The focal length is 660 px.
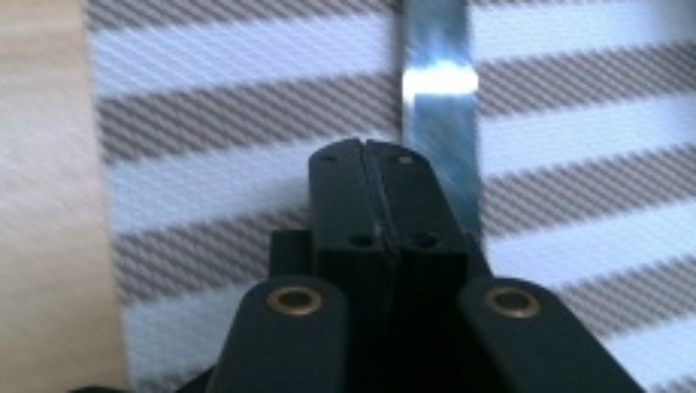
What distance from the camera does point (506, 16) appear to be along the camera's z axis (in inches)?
5.24

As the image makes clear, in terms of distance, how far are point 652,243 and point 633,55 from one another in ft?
0.130

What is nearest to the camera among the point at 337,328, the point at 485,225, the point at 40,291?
the point at 337,328

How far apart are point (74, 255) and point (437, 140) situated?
2.59 inches

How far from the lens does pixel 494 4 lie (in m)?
0.133

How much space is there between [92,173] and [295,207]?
0.034m

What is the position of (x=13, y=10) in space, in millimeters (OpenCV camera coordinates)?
(-55, -30, 102)

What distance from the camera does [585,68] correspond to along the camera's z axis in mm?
138

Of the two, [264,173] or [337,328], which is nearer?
[337,328]

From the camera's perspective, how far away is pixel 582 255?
0.131 metres

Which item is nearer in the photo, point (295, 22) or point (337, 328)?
point (337, 328)

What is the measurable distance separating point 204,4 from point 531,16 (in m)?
0.067

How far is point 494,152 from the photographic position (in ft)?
0.418

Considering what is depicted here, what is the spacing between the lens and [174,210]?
106 millimetres

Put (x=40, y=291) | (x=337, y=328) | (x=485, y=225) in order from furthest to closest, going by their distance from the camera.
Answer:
(x=485, y=225) > (x=40, y=291) > (x=337, y=328)

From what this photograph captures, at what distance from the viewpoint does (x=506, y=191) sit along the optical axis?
12.7 cm

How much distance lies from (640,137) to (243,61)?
0.274ft

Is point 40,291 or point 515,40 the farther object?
point 515,40

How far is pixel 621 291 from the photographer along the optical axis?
0.132 meters

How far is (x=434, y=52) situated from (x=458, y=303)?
2.54 inches

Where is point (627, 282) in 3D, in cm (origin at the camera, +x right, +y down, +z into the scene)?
(5.5, 1.7, 13.3)

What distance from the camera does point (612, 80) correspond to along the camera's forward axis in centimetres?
13.9

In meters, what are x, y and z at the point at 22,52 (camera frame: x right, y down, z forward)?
(-0.053, -0.023, 0.102)
